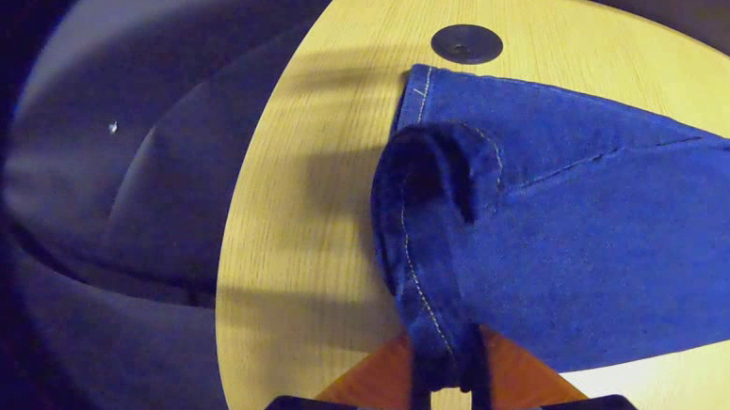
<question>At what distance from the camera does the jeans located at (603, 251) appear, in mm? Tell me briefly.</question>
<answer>The depth of the jeans located at (603, 251) is 124 mm.</answer>
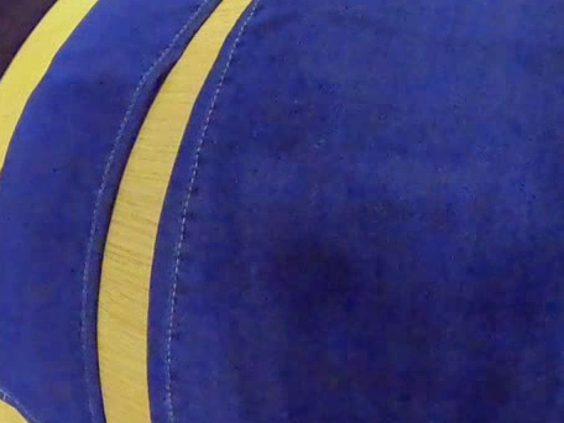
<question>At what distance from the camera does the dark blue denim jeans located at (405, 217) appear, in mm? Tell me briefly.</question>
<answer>The depth of the dark blue denim jeans located at (405, 217) is 132 mm.</answer>
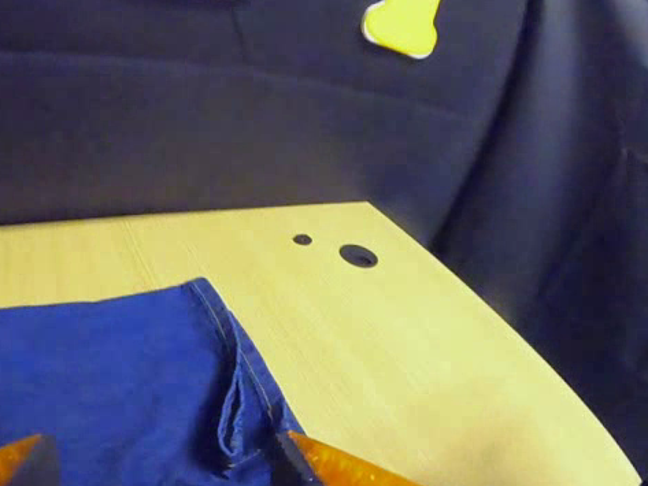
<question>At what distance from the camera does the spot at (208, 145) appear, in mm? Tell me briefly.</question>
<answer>The depth of the spot at (208, 145) is 487 mm.</answer>
